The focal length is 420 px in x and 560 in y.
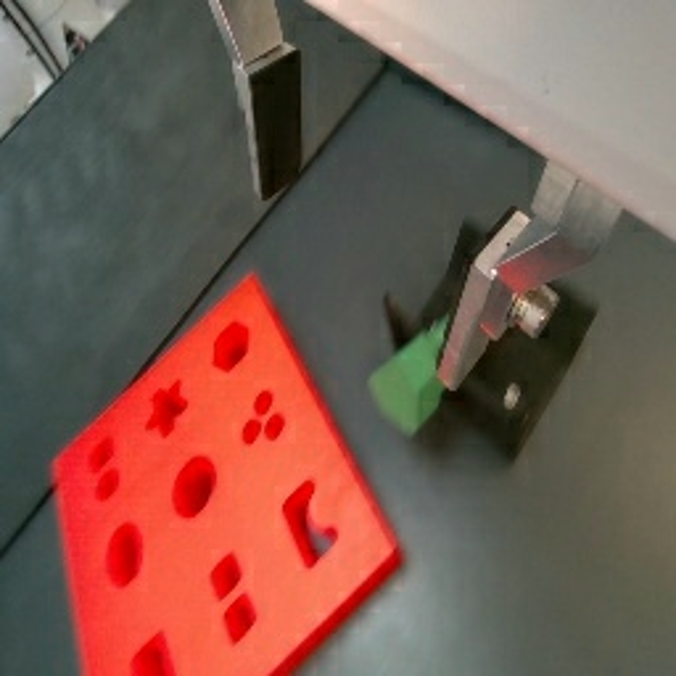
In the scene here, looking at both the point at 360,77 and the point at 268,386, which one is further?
the point at 360,77

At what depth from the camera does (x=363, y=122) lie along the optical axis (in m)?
0.500

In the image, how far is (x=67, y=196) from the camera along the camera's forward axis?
41.3cm

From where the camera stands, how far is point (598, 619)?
274mm

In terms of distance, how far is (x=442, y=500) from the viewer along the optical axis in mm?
327

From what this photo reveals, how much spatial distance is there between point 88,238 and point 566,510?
47.2 centimetres

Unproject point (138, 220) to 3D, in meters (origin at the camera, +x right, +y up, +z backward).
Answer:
(-0.203, 0.096, -0.436)

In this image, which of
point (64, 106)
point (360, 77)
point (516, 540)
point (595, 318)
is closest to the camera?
point (516, 540)

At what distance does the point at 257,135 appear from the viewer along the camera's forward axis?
0.151 metres

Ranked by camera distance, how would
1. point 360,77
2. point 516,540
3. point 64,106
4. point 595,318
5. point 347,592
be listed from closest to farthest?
point 347,592 < point 516,540 < point 595,318 < point 64,106 < point 360,77

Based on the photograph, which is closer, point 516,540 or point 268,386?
point 516,540

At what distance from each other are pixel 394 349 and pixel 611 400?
0.559 ft

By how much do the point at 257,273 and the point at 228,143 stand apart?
11.3 centimetres

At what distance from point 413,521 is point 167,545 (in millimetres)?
194

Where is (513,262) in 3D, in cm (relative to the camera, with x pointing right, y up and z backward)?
(4.5, 1.4, -10.0)

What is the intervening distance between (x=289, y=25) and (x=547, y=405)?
1.326 feet

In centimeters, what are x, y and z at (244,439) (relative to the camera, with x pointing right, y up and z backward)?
(-7.0, -6.1, -33.8)

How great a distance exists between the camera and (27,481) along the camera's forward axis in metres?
0.423

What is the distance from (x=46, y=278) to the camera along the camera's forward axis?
16.26 inches

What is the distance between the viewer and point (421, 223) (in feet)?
1.395

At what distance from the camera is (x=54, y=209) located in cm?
41.0

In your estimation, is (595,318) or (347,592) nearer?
(347,592)

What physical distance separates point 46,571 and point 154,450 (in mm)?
168
